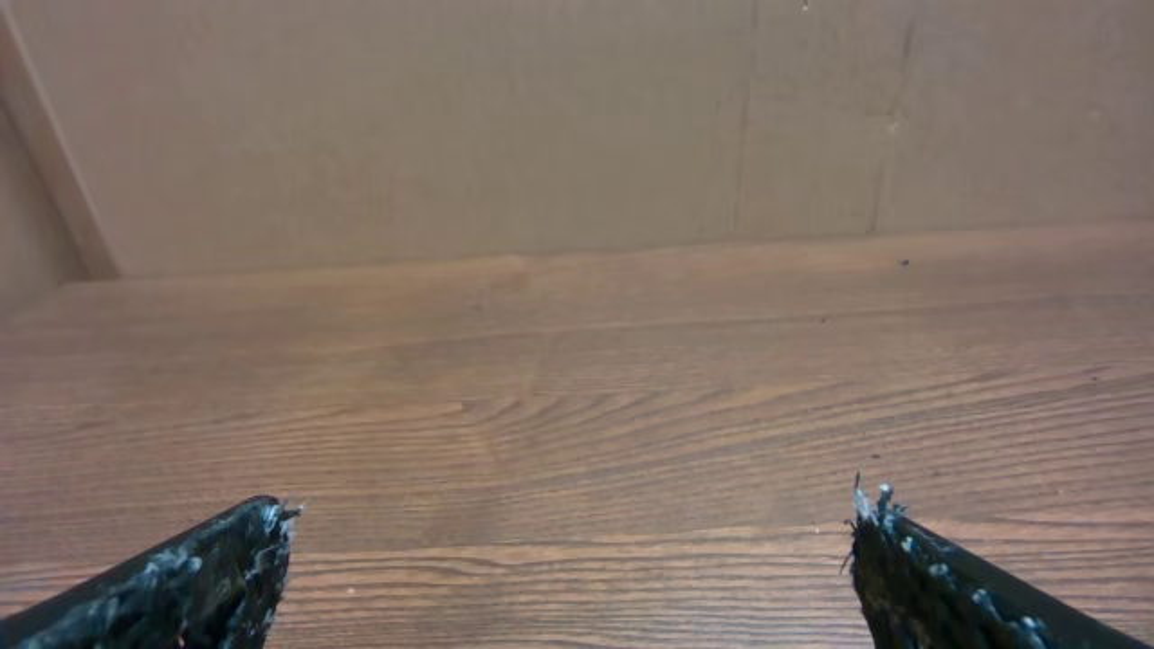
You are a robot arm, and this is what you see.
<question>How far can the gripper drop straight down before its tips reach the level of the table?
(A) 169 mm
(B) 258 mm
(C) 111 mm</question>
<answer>A</answer>
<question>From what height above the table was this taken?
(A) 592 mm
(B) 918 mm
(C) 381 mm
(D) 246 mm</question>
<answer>D</answer>
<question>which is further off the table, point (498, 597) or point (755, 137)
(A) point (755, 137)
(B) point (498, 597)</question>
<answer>A</answer>
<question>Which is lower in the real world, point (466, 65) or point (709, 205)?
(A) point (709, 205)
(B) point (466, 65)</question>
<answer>A</answer>
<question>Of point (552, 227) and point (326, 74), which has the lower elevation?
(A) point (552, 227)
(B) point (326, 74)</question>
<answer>A</answer>
